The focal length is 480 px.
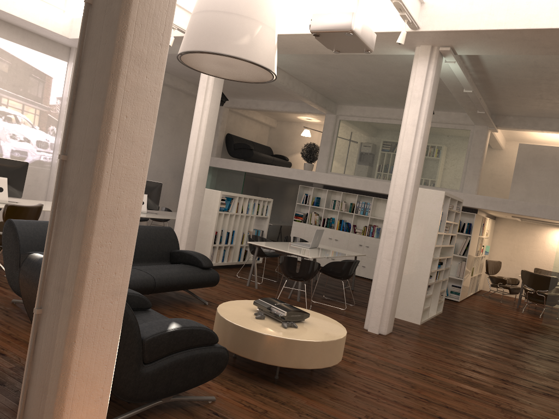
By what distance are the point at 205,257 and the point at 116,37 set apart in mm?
5942

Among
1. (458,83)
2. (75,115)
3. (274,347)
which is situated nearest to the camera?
(75,115)

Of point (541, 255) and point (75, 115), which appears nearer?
point (75, 115)

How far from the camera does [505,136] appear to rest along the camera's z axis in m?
16.3

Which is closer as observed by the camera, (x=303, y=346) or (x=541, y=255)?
(x=303, y=346)

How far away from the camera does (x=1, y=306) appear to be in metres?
6.31

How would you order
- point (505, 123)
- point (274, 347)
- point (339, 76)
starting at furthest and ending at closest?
point (505, 123), point (339, 76), point (274, 347)

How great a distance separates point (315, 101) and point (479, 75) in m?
5.39

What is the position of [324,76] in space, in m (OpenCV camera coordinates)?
(1.18, -3.50, 12.68)

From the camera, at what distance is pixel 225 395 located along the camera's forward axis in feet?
15.8

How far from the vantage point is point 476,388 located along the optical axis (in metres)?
6.42

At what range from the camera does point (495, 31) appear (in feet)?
23.4

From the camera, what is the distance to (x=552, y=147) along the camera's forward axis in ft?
43.6

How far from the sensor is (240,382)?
5219 mm

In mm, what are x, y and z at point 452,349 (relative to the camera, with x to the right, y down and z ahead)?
(2937, 2373, 8204)

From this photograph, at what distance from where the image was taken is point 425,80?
819 cm

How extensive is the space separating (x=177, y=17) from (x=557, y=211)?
32.6ft

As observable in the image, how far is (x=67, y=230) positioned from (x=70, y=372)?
32.9 inches

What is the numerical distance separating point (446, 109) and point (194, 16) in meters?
9.78

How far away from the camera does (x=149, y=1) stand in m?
2.89

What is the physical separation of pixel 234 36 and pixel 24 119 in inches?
345

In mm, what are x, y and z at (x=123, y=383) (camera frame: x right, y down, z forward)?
(-1216, 1356, 3763)

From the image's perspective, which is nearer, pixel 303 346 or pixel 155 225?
pixel 303 346
